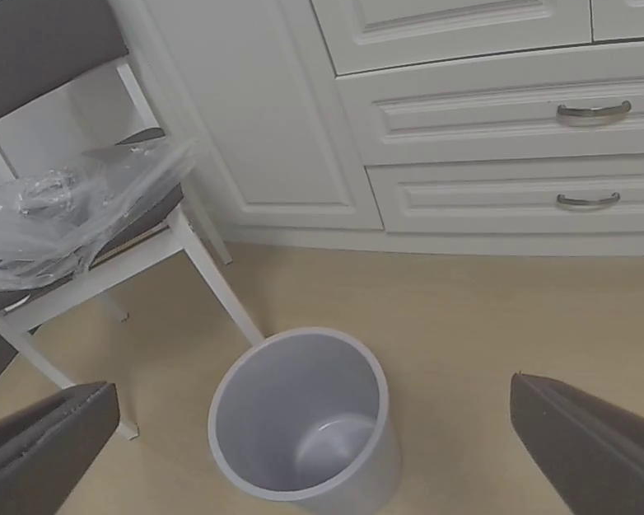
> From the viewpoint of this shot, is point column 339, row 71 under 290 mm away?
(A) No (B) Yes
(A) No
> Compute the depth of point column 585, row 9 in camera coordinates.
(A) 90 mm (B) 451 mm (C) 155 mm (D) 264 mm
(B) 451 mm
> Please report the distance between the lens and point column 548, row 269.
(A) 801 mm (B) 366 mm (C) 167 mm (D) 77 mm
(A) 801 mm
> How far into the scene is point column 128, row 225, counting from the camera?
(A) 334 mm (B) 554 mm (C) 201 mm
(B) 554 mm
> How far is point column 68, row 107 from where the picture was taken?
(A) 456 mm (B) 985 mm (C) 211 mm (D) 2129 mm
(B) 985 mm
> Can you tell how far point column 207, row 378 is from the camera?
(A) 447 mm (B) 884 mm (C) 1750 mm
(B) 884 mm
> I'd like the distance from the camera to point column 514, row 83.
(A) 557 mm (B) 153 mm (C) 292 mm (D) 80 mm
(A) 557 mm
